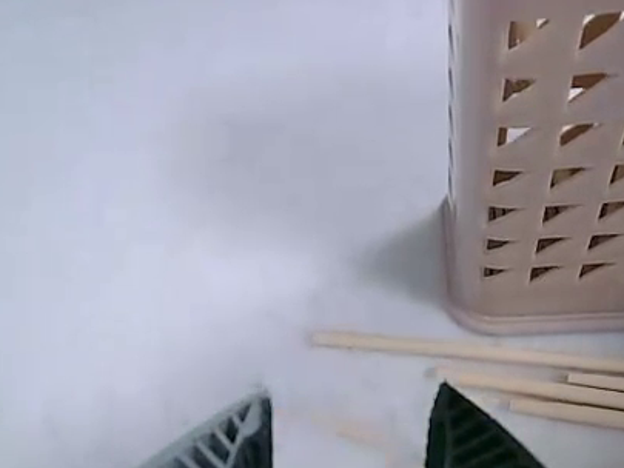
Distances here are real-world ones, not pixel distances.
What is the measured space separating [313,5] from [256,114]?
0.259 ft

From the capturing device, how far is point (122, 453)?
22.4 cm

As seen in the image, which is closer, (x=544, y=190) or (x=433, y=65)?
(x=544, y=190)

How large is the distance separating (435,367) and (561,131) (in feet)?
0.302

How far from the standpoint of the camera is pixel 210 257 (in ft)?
0.882

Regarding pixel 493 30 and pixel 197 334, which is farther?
pixel 197 334

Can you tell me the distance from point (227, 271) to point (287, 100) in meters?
0.093

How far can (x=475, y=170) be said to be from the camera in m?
0.180

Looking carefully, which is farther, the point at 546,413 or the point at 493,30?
the point at 546,413

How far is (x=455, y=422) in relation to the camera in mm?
121

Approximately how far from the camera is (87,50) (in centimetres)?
35.9

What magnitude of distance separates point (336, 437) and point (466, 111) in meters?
0.111

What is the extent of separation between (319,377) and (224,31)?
0.198 m

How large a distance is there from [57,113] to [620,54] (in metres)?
0.260

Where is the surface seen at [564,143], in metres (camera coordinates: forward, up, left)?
(0.172, 0.022, -0.061)

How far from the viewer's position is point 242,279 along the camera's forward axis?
0.261 meters

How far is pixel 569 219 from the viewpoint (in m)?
0.194

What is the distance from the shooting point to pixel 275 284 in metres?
0.258

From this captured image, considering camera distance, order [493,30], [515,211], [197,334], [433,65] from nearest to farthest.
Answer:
[493,30] → [515,211] → [197,334] → [433,65]

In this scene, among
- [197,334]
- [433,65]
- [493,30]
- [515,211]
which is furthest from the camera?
[433,65]

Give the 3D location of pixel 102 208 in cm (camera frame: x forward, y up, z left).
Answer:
(29.1, 1.1, 8.7)

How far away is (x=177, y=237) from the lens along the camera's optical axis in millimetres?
277

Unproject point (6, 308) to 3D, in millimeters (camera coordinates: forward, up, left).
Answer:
(265, -29, 117)
